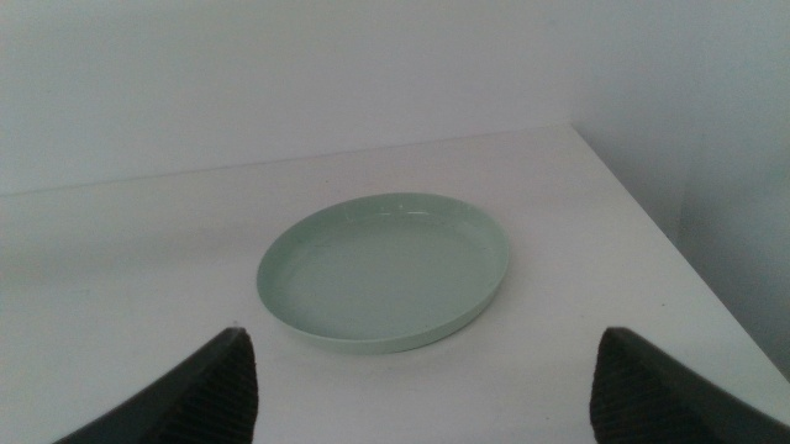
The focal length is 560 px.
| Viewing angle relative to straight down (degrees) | 59 |
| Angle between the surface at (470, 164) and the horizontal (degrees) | 0 |
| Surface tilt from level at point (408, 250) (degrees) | 1 |
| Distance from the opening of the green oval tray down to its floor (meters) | 0.017 |
